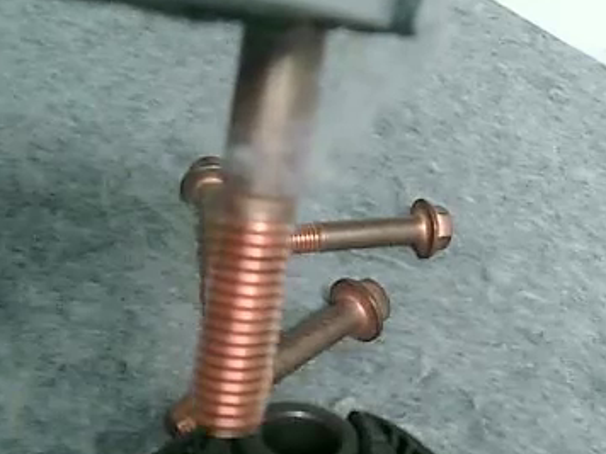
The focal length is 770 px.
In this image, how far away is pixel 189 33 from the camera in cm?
34.7

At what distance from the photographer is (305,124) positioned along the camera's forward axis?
0.087 metres

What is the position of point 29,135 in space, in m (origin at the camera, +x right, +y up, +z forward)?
(-0.092, 0.031, 0.267)

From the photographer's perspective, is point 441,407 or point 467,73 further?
point 467,73

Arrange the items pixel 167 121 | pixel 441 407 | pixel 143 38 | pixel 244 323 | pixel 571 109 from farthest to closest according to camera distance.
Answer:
1. pixel 571 109
2. pixel 143 38
3. pixel 167 121
4. pixel 441 407
5. pixel 244 323

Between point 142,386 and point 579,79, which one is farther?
point 579,79

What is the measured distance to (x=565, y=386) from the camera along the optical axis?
234 millimetres

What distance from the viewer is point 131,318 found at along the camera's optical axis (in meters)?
0.216

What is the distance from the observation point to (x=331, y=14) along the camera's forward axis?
77 mm

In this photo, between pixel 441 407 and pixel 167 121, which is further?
pixel 167 121

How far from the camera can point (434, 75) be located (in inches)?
14.67

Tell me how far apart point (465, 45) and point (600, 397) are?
0.226 m

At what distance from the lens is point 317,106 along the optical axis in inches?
3.45

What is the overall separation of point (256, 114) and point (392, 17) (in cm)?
1.8

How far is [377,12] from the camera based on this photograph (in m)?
0.083

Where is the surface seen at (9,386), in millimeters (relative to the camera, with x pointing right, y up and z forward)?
(-72, -40, 191)

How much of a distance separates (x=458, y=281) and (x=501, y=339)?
0.088 ft

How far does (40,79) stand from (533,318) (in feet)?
0.649

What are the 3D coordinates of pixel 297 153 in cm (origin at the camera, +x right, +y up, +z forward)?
(-0.1, 0.8, 8.7)

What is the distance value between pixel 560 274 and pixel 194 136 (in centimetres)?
14.4

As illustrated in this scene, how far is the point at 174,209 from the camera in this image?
255 millimetres

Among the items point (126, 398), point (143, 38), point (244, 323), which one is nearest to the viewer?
point (244, 323)

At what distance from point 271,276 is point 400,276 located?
0.172m
